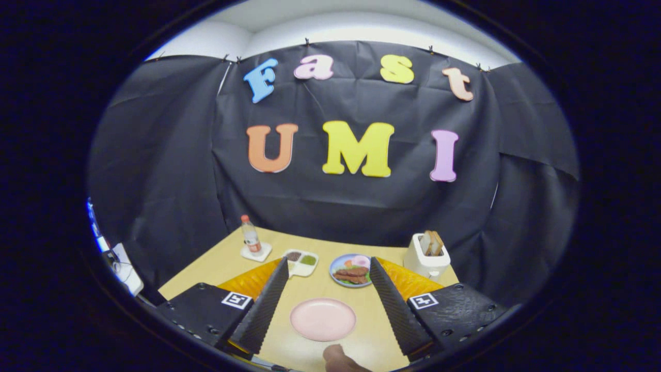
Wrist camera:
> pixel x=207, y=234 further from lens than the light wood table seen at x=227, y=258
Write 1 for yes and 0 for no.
1
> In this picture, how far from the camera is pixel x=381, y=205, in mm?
844 millimeters
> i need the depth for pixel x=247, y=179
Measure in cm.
91.8 centimeters
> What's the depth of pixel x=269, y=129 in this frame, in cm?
83.3 centimeters
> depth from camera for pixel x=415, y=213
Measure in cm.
82.5 centimeters
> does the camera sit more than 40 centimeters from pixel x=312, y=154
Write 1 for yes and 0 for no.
1
